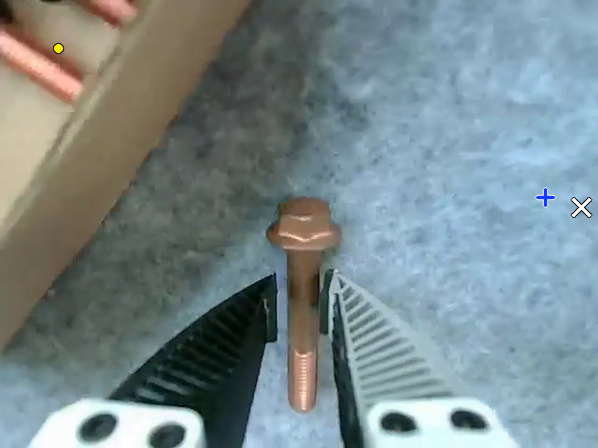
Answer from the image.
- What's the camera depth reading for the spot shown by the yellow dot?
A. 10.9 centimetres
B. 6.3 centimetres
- A
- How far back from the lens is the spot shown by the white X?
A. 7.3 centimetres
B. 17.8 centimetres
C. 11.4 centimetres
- C
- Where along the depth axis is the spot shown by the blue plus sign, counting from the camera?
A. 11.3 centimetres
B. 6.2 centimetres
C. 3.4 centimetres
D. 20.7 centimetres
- A
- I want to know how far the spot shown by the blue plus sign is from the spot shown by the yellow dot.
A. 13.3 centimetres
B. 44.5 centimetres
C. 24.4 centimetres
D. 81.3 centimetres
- A
